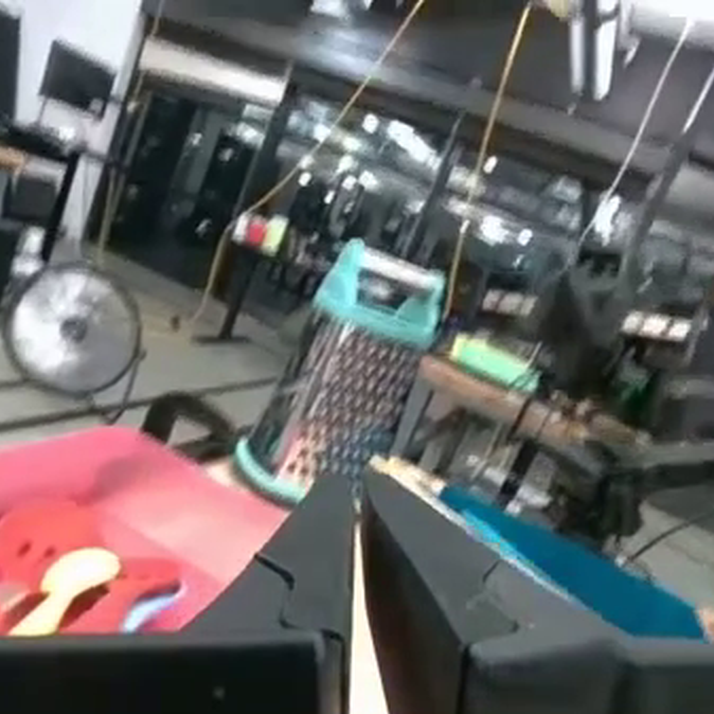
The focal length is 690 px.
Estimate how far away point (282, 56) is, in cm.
513.5
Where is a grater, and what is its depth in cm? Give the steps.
Pixel: (335, 403)
Opposite edges: (287, 498), (408, 263)
Size in pixels = sqrt((408 - 287)**2 + (498 - 263)**2) = 264 px
Physical size ~ 26.0 cm
Depth = focal length * physical size / size in pixels = 690 * 26.0 / 264 = 68.0 cm
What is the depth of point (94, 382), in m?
2.874
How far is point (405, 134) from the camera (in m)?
4.860
